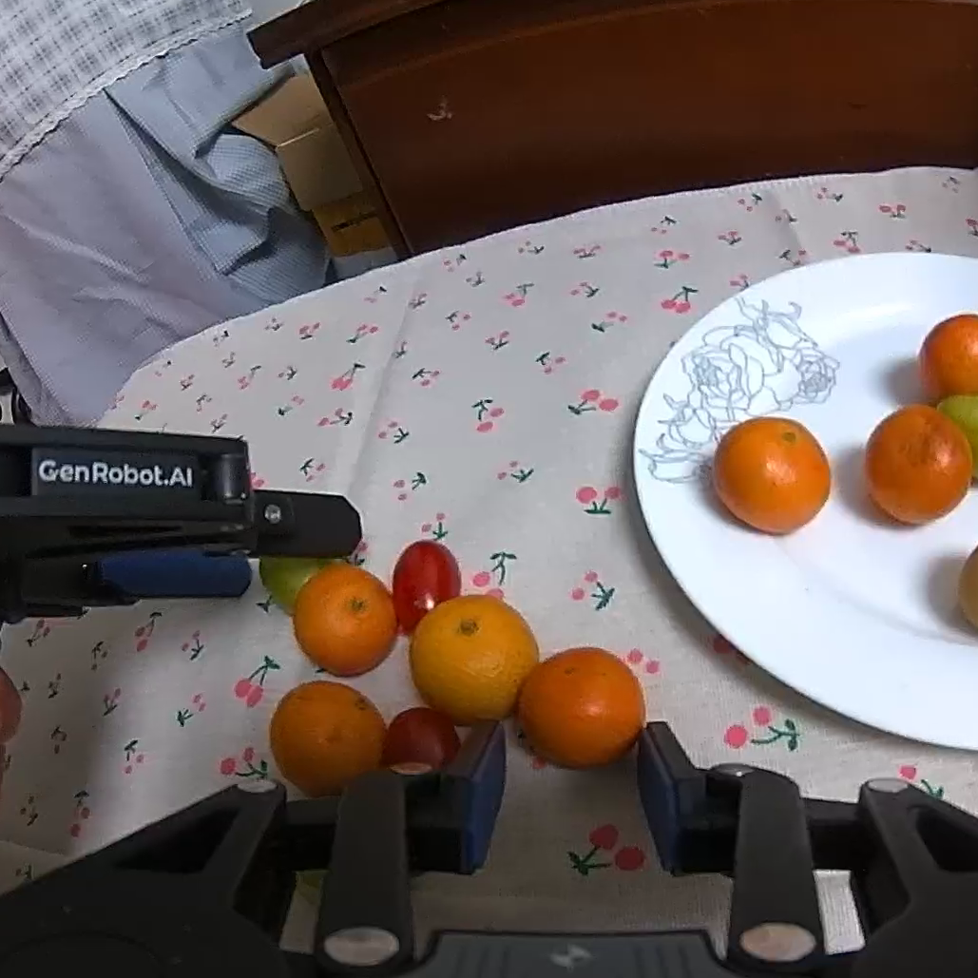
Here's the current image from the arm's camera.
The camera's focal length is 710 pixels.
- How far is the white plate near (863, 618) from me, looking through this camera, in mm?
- Roughly 168 mm.
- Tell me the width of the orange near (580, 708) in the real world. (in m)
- Roughly 0.030 m.
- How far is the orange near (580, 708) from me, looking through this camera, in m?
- Roughly 0.154 m.
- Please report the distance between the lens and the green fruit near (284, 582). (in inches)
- Roughly 8.5 in.
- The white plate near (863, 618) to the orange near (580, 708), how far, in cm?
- Roughly 7.5 cm.
